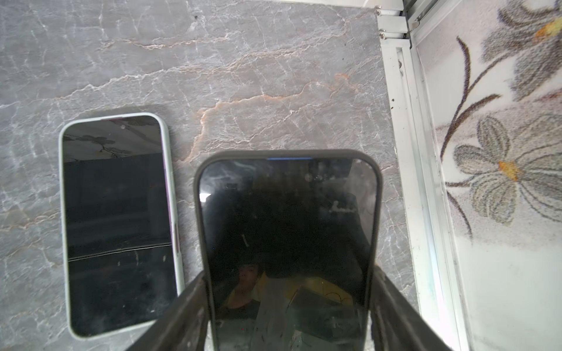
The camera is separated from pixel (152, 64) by 17.9 cm.
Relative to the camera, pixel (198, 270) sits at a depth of 16.0 cm.
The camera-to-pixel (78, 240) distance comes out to 14.3 cm.
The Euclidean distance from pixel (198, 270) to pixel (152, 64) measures 17.4 cm.
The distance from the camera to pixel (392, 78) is 23.4 cm.
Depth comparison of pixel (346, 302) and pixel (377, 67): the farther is pixel (377, 67).
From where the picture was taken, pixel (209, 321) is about 9.1 cm away.
